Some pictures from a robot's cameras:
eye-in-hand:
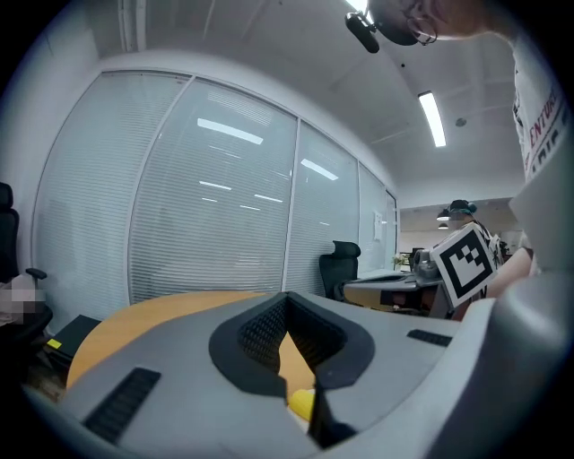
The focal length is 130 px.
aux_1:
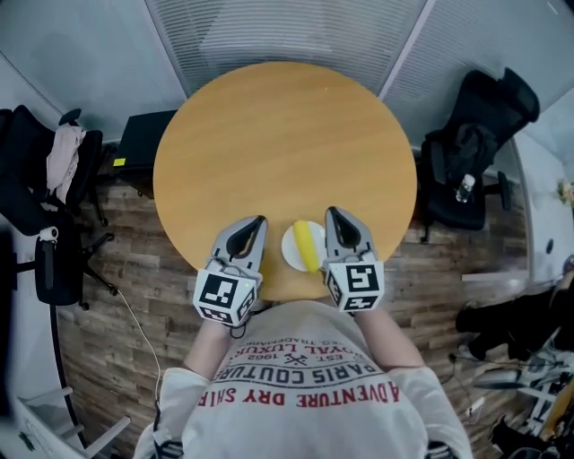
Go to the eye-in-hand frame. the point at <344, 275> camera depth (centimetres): 122
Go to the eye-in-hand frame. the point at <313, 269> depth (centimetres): 120
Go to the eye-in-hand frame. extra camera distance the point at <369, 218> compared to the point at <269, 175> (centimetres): 85
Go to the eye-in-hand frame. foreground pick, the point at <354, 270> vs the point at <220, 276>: point at <220, 276>
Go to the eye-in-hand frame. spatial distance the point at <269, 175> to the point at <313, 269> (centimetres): 90
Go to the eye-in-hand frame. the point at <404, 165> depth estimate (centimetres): 275
